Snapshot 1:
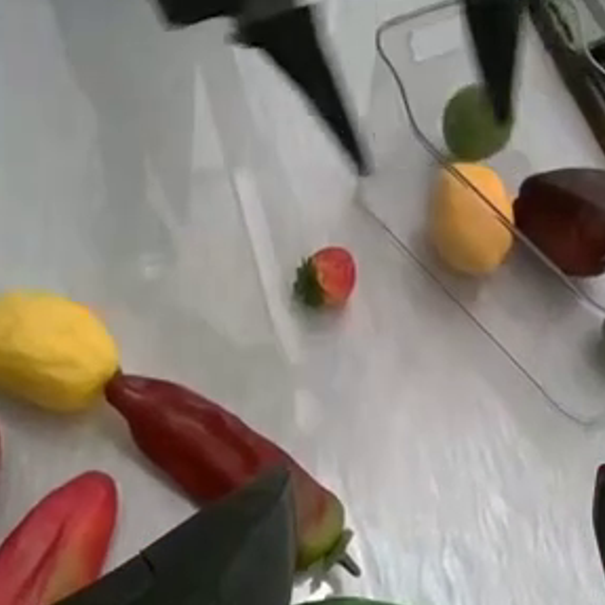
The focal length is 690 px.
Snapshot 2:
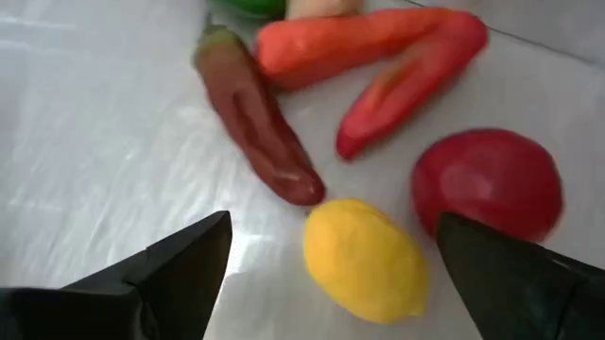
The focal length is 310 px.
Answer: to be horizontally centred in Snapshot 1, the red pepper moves right.
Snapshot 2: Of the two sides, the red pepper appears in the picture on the right.
